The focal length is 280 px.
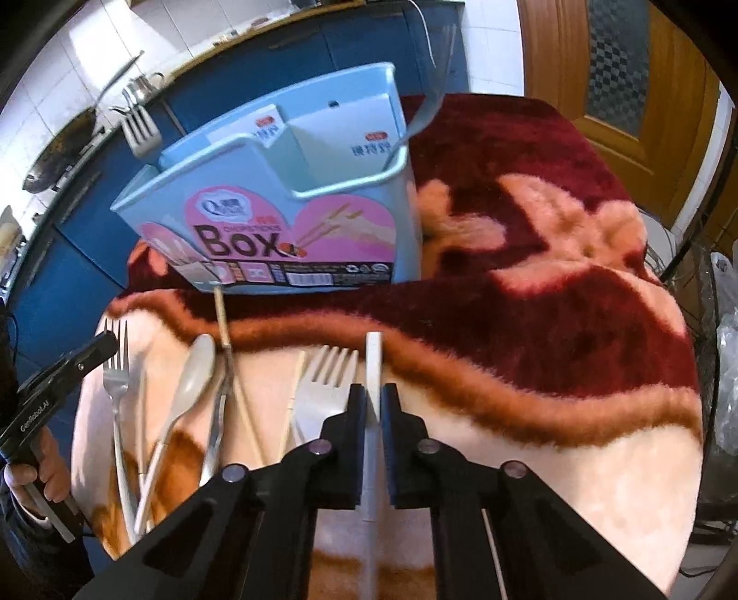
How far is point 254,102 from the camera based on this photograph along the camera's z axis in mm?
115

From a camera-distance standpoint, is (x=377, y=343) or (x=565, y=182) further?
(x=565, y=182)

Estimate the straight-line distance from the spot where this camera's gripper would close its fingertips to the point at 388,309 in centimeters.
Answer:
4.8

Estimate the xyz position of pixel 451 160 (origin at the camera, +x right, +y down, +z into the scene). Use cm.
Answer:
(6.8, -13.3, 20.2)

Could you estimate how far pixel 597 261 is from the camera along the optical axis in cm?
14.0

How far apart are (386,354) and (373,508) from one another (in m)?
0.074

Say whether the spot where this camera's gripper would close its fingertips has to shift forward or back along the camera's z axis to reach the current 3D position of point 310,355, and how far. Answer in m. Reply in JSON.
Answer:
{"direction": "forward", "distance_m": 0.020}

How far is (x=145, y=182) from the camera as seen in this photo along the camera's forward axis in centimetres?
14.3

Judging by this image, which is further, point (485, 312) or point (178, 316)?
point (178, 316)

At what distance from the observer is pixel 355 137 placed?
0.132 meters

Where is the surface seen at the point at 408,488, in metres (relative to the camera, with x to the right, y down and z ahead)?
(0.011, 0.046, 0.067)

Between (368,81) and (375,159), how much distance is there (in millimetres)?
48

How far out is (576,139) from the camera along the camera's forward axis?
0.619 feet

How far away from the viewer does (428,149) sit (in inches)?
8.50

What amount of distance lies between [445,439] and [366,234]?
3.91 inches

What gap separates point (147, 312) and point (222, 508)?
0.249m

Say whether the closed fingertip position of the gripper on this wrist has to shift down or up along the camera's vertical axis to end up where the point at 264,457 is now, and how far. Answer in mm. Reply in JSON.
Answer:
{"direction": "down", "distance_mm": 35}

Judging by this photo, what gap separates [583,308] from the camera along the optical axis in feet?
0.386

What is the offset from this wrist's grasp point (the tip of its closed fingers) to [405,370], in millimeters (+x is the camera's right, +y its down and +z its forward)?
(16, -13, 3)

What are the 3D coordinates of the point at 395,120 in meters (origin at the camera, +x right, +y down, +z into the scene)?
(0.013, -0.100, 0.116)

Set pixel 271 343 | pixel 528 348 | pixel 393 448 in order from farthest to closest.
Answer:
pixel 271 343 > pixel 528 348 > pixel 393 448

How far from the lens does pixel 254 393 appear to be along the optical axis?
147 mm

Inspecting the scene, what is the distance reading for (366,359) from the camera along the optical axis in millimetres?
131

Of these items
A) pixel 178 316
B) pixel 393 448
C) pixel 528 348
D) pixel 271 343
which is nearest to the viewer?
pixel 393 448

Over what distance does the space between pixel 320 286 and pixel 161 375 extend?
0.146 m

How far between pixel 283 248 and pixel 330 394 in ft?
0.255

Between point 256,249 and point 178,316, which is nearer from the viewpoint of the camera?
point 256,249
